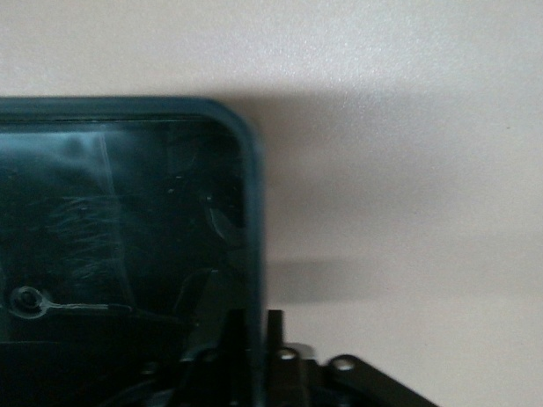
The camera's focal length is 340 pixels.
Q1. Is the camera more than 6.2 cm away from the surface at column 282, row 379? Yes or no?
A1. yes

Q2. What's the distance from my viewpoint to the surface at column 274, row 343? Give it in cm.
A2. approximately 12.6 cm

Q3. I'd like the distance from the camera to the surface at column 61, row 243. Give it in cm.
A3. approximately 19.4 cm

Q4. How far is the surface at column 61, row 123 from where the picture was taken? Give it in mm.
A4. approximately 175 mm

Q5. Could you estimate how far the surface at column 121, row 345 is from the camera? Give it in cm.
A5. approximately 21.0 cm

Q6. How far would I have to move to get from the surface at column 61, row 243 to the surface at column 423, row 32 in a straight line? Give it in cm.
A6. approximately 22.1 cm

